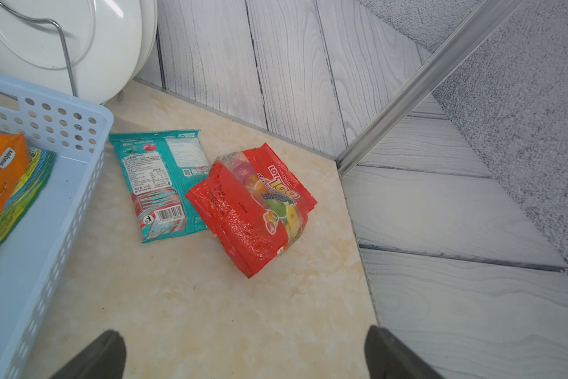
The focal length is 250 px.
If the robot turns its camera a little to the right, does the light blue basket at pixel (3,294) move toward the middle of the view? no
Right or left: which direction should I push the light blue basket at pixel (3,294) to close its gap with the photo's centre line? right
